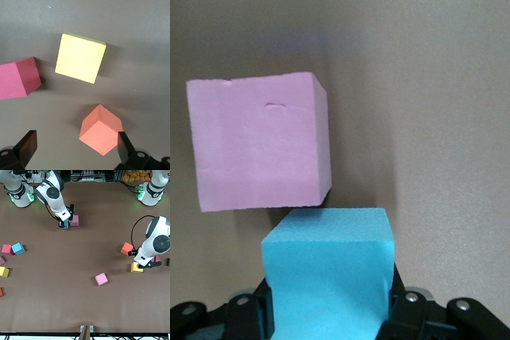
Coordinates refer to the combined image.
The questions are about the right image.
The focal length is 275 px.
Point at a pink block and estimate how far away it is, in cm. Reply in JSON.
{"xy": [256, 149], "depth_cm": 12.8}
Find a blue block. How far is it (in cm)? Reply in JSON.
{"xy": [327, 269], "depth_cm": 11.6}
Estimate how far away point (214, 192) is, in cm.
13.1
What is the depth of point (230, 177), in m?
0.130
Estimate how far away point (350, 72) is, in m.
0.180
